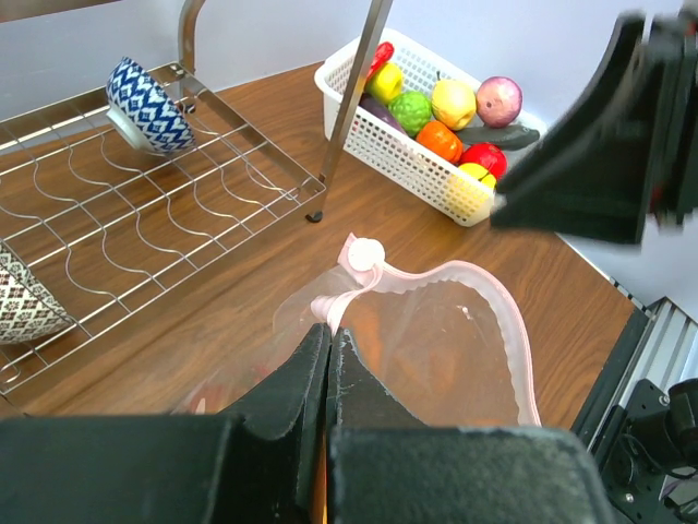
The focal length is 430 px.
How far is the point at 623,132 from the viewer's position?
0.629 ft

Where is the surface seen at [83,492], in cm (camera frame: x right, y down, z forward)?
(-2.0, 1.7, 3.1)

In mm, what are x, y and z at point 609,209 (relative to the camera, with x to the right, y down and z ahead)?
(132, -29, 220)

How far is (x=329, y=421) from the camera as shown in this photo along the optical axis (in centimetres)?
7.7

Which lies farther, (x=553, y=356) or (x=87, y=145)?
(x=553, y=356)

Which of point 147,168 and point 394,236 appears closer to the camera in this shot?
point 147,168

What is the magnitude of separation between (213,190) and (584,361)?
0.56m

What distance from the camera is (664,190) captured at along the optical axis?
0.654 feet

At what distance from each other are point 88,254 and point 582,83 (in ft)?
2.39

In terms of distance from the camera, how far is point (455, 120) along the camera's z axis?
2.294 feet

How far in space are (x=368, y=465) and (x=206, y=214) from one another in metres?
0.54

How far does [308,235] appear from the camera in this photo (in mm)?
570

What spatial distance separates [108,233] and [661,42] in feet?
1.67

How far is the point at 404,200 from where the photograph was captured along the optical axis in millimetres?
663

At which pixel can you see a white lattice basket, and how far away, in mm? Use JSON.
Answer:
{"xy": [414, 169], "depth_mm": 622}

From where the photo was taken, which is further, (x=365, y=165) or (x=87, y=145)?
(x=365, y=165)

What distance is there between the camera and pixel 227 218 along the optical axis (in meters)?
0.54

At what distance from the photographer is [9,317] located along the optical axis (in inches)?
12.27
